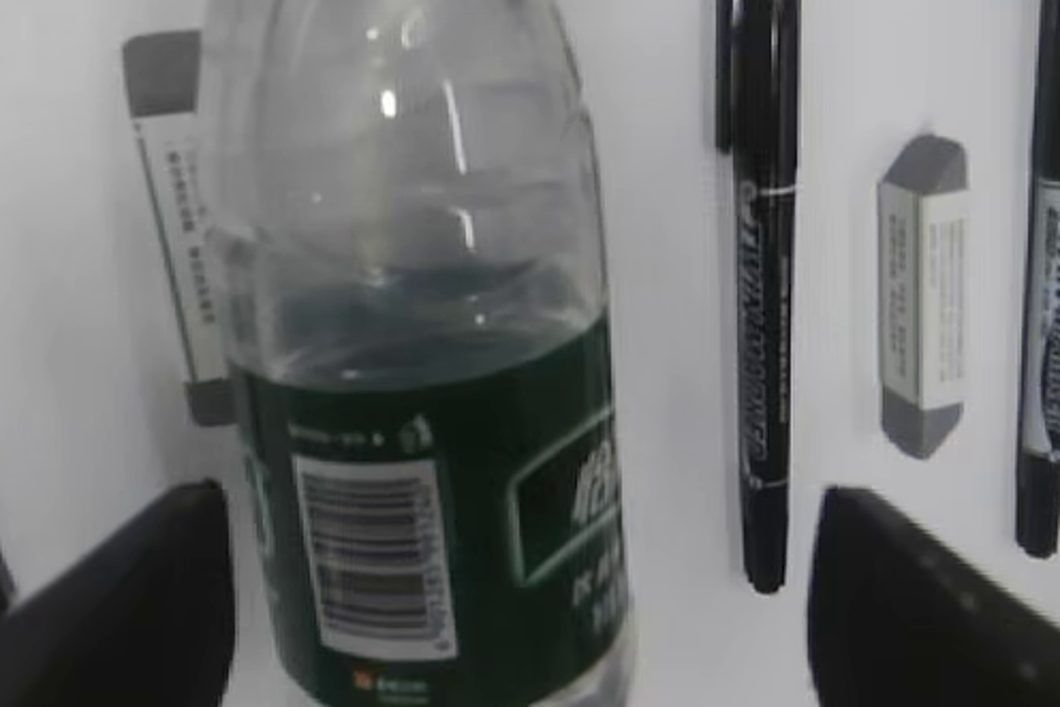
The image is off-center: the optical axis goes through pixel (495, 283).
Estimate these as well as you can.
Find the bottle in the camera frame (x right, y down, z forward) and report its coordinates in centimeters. (-1.3, -1.2, 14.5)
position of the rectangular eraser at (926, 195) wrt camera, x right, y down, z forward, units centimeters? (8.4, -1.7, 20.6)
